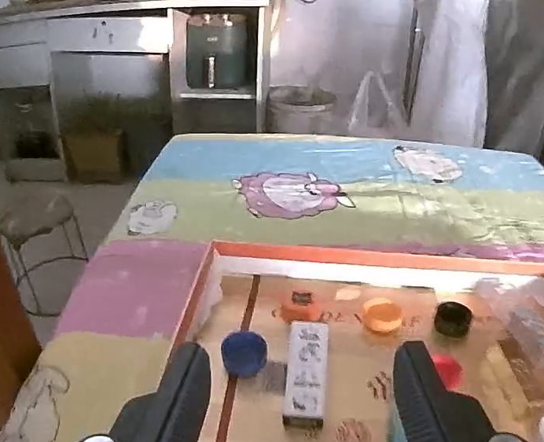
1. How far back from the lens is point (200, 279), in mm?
It's 352 millimetres away.
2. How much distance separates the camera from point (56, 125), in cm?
Approximately 181.4 centimetres.
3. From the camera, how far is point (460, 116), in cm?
139.9 centimetres, roughly.
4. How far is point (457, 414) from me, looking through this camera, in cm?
8.5 centimetres.
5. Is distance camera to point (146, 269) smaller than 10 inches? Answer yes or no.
No.
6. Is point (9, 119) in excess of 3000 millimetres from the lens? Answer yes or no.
No.
